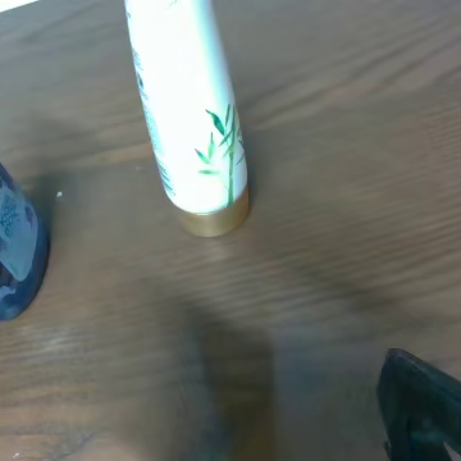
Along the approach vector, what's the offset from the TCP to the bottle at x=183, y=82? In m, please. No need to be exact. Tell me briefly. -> Close to 0.11 m.
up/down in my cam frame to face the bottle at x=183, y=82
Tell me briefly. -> Go up to aim at the bottle at x=183, y=82.
